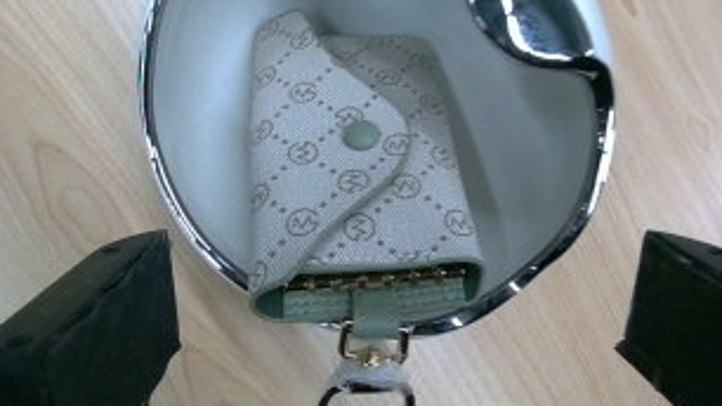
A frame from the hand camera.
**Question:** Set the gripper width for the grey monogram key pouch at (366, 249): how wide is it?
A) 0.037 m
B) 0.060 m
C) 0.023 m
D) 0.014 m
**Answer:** B) 0.060 m

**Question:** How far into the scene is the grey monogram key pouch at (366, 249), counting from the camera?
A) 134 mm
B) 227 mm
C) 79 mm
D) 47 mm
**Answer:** A) 134 mm

